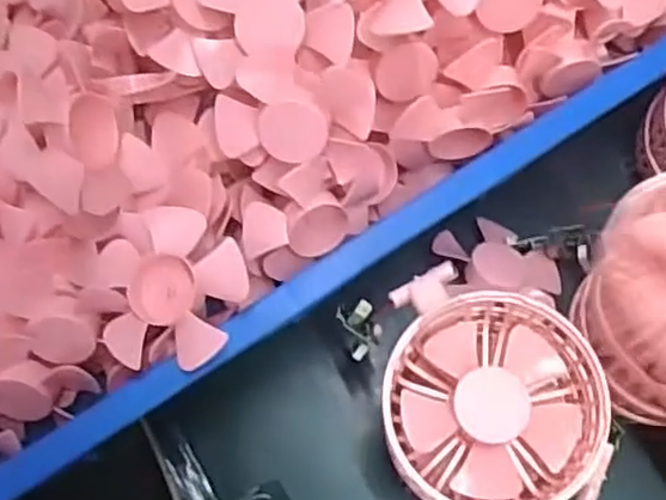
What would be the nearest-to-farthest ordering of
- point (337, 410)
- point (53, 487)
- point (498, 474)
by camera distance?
1. point (498, 474)
2. point (337, 410)
3. point (53, 487)

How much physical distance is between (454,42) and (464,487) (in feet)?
0.692

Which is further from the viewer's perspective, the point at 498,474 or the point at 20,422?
the point at 20,422

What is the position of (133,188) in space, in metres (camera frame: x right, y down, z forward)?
(-0.093, -0.029, 0.354)

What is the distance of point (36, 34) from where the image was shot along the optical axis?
0.349m

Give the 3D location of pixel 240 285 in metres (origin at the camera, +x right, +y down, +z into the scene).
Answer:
(-0.041, 0.016, 0.332)

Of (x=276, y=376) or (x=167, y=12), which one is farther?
(x=276, y=376)

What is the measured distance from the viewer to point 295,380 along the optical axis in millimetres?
407

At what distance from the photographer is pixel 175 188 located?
13.79 inches

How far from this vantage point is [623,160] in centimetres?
43.6

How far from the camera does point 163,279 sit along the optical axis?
13.55 inches

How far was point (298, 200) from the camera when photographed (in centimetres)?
35.3

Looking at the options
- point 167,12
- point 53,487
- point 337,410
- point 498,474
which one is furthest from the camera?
point 53,487

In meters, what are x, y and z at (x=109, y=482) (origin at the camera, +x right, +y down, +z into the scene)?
(-0.278, 0.289, 0.940)

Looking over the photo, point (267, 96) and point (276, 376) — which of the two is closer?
point (267, 96)

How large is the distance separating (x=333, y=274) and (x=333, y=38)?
0.358 ft

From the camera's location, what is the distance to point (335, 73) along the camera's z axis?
1.142 feet

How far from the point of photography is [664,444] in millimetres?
389

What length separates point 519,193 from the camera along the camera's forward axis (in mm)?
431

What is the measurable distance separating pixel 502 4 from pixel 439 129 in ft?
0.214

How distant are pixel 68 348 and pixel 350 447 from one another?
6.00 inches

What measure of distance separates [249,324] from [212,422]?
3.52 inches

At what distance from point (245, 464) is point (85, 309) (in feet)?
0.409
